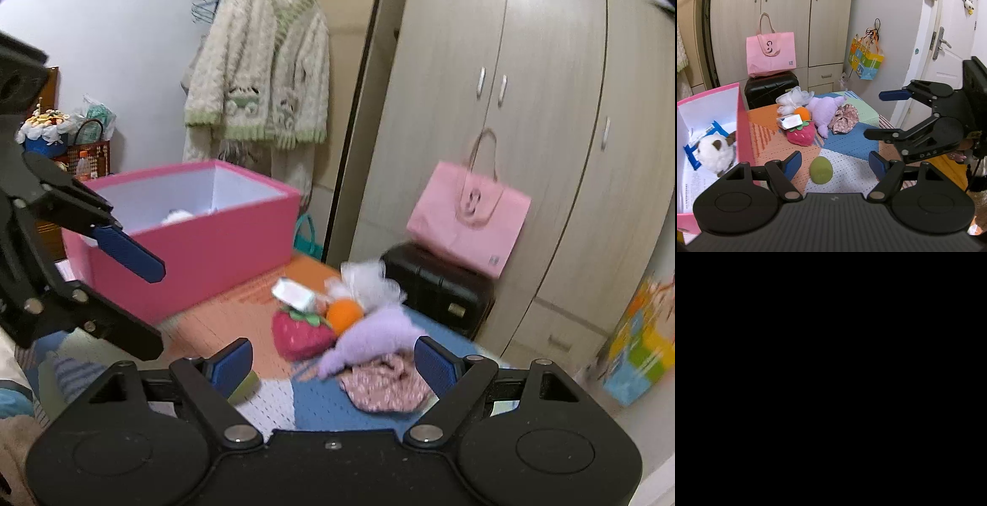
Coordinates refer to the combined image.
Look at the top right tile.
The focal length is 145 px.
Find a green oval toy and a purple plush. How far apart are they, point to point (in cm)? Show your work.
Green oval toy: at (821, 170), depth ≈ 24.1 cm
Purple plush: at (825, 110), depth ≈ 33.3 cm
Offset across the image ≈ 10.9 cm
Depth offset = 33.3 - 24.1 = 9.2 cm
Distance = √(offset across the image² + depth offset²) = √(10.9² + 9.2²) = 14.3 cm
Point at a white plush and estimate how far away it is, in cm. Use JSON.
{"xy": [715, 153], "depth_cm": 18.7}
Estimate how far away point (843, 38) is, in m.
1.096
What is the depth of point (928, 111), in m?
1.058
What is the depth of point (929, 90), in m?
0.194
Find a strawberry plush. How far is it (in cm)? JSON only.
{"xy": [801, 134], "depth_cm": 29.5}
